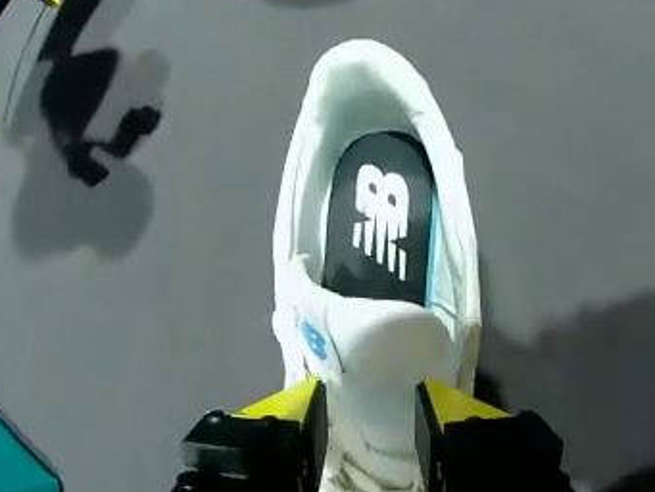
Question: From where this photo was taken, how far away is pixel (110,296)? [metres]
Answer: 0.290

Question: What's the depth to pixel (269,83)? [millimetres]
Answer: 296

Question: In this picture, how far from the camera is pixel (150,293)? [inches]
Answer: 11.1

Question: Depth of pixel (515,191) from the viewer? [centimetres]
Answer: 23.6

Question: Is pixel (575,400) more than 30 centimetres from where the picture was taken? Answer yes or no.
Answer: no

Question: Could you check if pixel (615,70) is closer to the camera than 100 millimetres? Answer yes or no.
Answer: no

